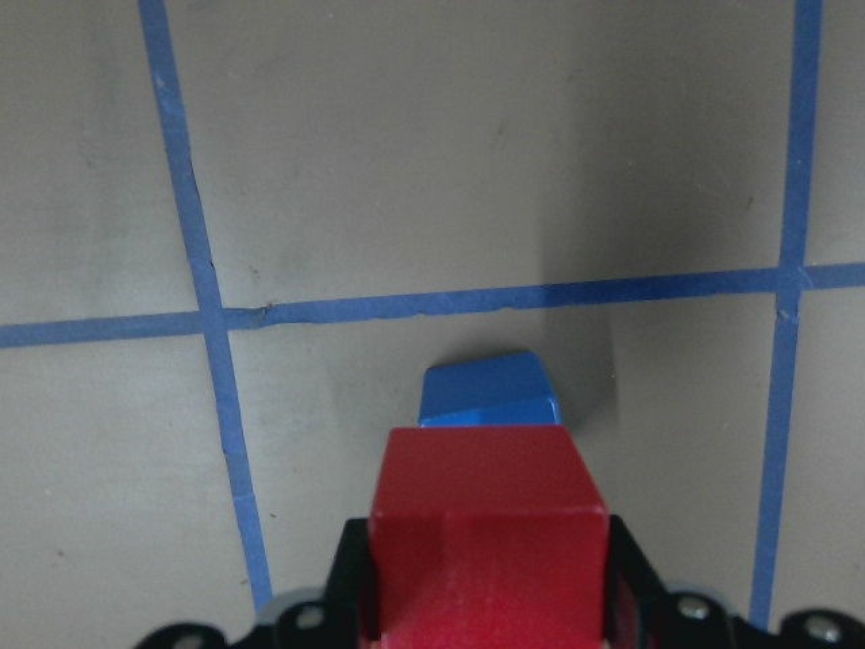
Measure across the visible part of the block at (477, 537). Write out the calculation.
Real size ≈ 5.1 cm
Opposite edges: (371, 537), (607, 537)
Size in pixels = 607 − 371 = 236 px
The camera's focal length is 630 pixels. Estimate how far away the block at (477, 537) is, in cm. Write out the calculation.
Depth = focal length × real size ÷ size in pixels = 630 × 5.1 ÷ 236 = 13.6 cm
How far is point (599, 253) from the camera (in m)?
0.253
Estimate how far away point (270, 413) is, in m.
0.275
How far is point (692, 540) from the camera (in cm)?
29.0
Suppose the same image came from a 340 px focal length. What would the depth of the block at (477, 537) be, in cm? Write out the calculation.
Depth = focal length × real size ÷ size in pixels = 340 × 5.1 ÷ 236 = 7.3 cm
